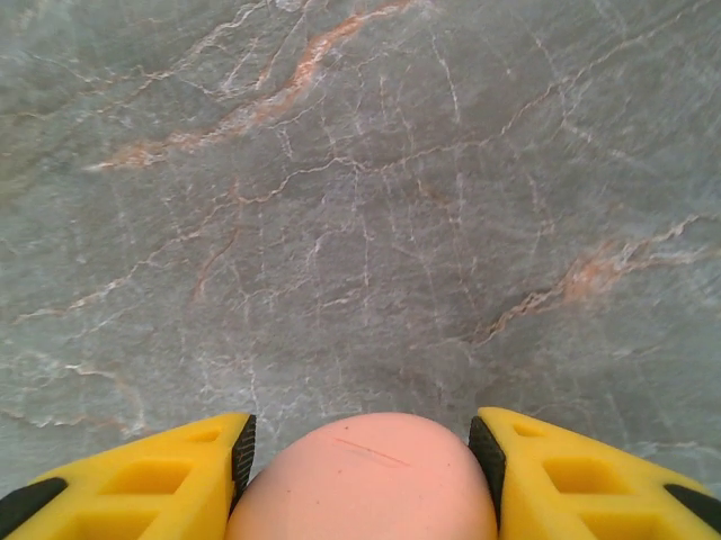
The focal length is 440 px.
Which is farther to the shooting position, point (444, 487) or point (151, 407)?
point (151, 407)

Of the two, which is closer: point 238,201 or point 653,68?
point 653,68

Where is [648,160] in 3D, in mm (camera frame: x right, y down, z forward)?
(80, -30, 119)

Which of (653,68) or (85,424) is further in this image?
(85,424)

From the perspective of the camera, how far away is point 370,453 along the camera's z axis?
0.240ft

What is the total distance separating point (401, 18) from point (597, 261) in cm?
9.8

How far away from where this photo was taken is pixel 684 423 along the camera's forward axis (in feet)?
0.365

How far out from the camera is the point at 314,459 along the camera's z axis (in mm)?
73

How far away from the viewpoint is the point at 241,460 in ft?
0.252

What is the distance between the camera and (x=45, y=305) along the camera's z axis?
0.578ft

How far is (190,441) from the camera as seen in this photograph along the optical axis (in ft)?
0.246

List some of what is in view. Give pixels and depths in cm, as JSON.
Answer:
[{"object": "pink case", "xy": [366, 478], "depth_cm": 7.0}]

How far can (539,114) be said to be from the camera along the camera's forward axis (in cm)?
12.9

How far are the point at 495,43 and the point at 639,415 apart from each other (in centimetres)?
11.4

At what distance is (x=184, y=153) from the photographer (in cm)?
16.4

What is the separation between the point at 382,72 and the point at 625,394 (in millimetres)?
119

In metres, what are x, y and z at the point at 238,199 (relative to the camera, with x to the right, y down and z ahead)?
(-0.041, -0.025, 0.155)

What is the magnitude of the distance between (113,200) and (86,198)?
1.4cm
